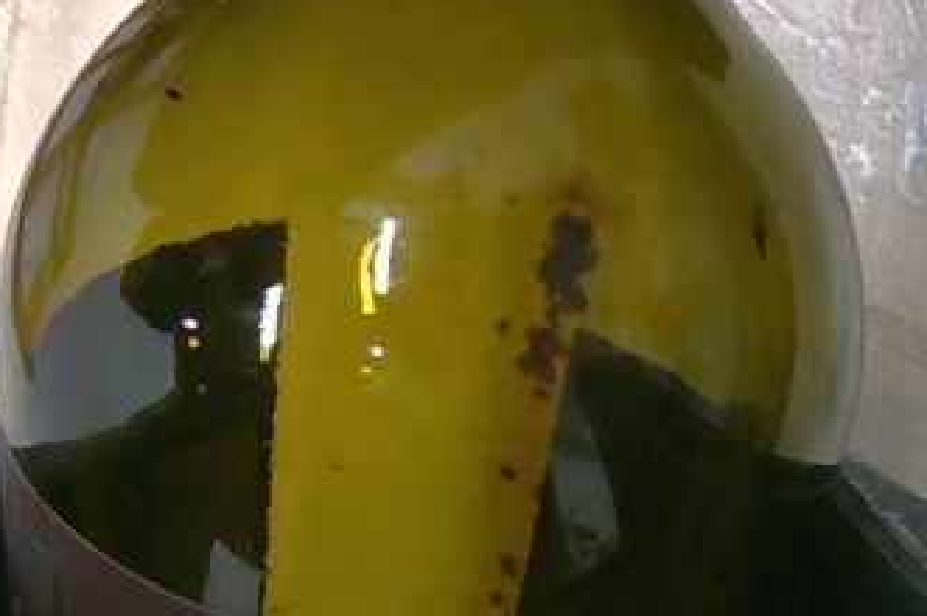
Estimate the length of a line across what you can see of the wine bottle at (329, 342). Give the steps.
Real size ≈ 6.8 cm
Edge pixels: (4, 342), (858, 342)
Apparent size = 858 - 4 = 854 px
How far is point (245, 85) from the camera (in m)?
0.082
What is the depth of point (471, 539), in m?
0.080
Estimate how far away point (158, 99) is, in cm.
8.6
